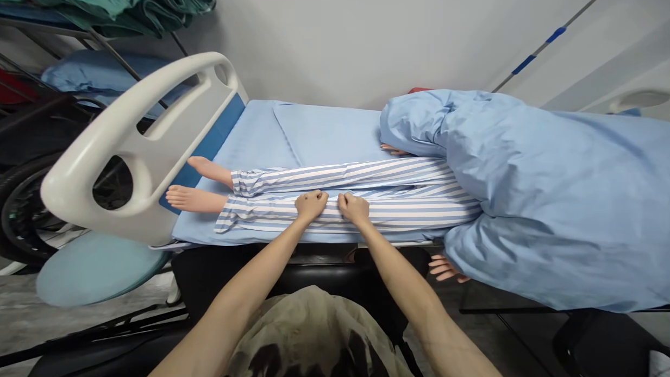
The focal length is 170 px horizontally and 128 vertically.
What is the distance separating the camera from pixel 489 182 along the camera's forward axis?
39.0cm

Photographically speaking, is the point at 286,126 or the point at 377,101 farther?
the point at 377,101

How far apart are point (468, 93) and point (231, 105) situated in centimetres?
91.3

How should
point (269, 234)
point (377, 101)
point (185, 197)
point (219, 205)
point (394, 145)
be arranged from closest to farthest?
point (185, 197), point (219, 205), point (269, 234), point (394, 145), point (377, 101)

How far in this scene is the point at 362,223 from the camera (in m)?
0.415

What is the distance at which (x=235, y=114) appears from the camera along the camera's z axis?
77.3cm

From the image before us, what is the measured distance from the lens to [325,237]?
52.0cm

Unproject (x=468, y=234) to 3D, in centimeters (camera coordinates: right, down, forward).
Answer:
(36.3, 16.5, 44.1)

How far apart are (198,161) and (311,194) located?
30.5cm

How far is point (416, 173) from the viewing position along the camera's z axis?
0.593 meters

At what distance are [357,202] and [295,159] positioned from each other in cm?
38.1

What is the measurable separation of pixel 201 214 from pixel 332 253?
738 mm

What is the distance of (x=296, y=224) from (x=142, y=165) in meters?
0.398

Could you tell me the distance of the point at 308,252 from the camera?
1059 millimetres

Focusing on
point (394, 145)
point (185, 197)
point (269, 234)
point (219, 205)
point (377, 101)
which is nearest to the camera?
point (185, 197)

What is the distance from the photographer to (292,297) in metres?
0.420

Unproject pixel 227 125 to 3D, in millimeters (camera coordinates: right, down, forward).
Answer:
(-438, -338, 712)

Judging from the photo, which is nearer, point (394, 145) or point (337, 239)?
point (337, 239)

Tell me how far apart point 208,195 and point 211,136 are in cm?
35.5

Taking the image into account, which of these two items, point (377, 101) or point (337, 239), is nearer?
point (337, 239)

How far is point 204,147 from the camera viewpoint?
0.606 meters

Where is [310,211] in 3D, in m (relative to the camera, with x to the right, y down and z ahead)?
(-0.059, 0.075, 0.416)

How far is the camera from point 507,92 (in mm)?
976
